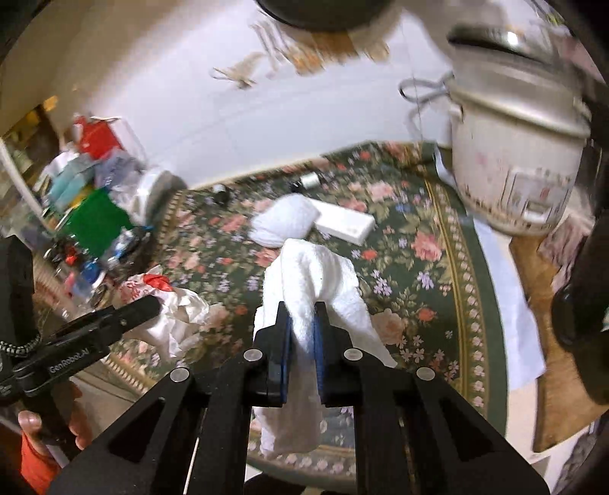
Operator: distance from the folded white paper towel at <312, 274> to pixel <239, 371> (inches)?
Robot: 2.5
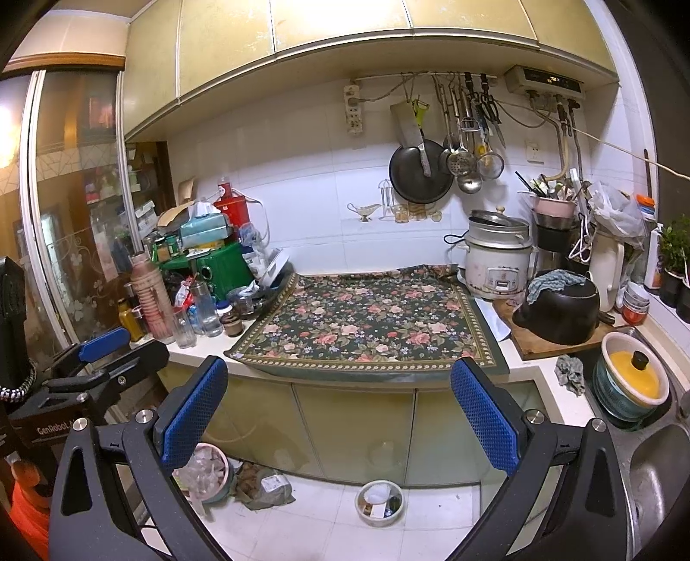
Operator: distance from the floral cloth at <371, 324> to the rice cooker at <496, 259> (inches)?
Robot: 17.5
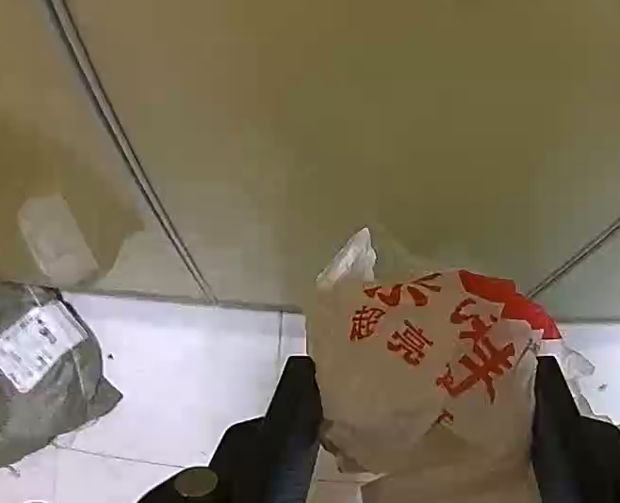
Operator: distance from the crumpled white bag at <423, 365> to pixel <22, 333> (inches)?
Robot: 26.6
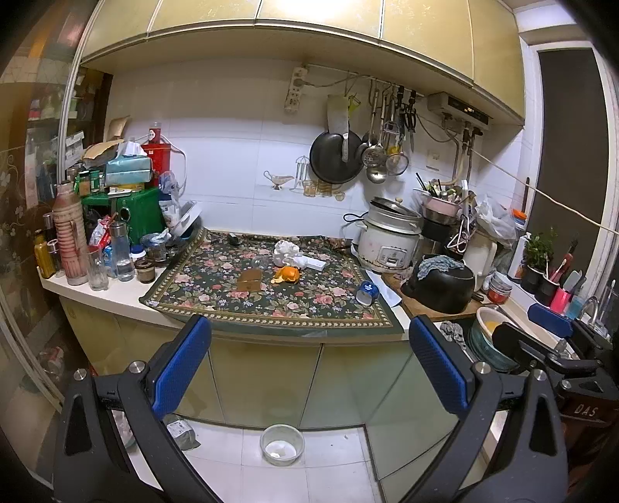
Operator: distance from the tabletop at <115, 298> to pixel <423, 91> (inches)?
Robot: 56.0
